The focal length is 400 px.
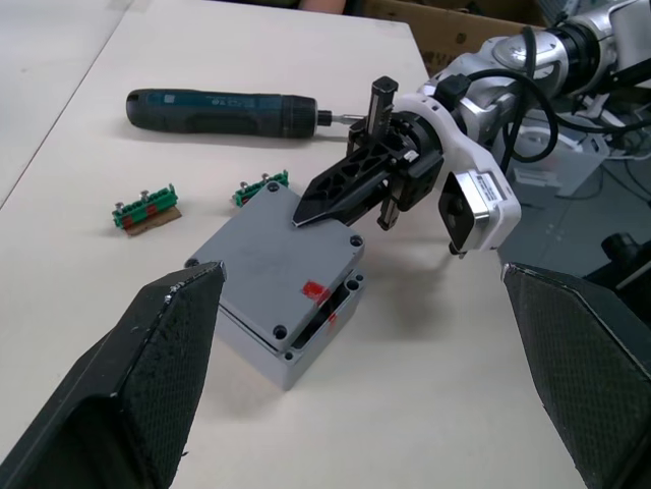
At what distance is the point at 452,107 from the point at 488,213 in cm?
8.9

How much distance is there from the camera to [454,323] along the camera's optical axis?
286 mm

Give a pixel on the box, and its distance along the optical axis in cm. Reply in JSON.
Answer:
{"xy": [296, 341], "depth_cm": 20.1}

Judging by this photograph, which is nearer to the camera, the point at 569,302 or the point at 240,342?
the point at 569,302

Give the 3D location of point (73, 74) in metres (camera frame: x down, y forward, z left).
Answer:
(-0.181, 0.427, 0.271)

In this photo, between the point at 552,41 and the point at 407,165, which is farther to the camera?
the point at 552,41

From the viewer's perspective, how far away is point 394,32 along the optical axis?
59.4 centimetres

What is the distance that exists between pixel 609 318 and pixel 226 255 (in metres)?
0.176

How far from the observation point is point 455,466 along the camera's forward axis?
0.746ft

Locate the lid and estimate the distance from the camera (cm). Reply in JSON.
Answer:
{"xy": [280, 261], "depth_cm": 21.3}

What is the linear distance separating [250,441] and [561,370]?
0.192 metres

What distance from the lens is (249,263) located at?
210 millimetres

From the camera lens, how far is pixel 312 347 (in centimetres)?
21.3

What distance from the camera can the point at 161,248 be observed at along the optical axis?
0.976 feet

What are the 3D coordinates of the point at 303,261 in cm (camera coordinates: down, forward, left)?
(1.0, 21.5, 1.1)

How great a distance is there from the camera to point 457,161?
0.243 m

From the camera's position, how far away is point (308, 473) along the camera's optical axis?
217mm

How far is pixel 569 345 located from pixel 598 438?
0.016m

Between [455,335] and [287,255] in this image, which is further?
[455,335]
